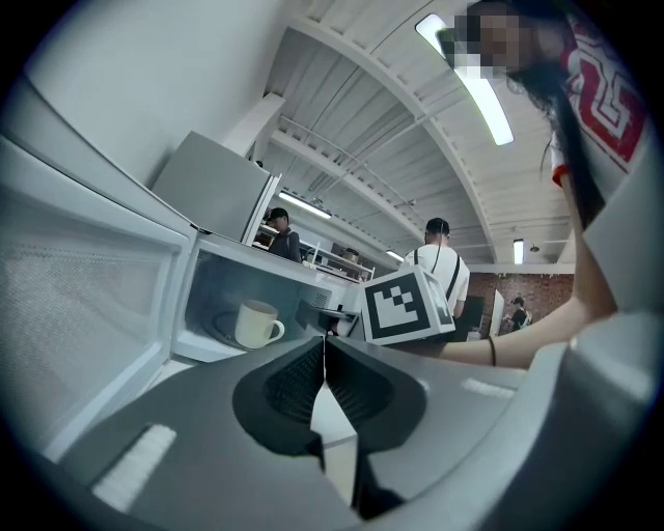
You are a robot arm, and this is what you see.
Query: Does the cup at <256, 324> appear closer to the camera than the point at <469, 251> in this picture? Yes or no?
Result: yes
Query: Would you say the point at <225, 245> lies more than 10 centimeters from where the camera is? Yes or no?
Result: yes
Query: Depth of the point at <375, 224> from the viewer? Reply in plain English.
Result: From the viewpoint of this photo, the point at <375, 224> is 345.3 centimeters away.
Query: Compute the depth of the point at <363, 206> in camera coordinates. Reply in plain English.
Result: Seen from the camera, the point at <363, 206> lies at a depth of 296.2 centimeters.
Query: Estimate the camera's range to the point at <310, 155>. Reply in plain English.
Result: The point at <310, 155> has a depth from the camera of 197.0 centimeters.
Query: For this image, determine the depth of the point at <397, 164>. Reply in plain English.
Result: From the viewpoint of this photo, the point at <397, 164> is 180.2 centimeters away.
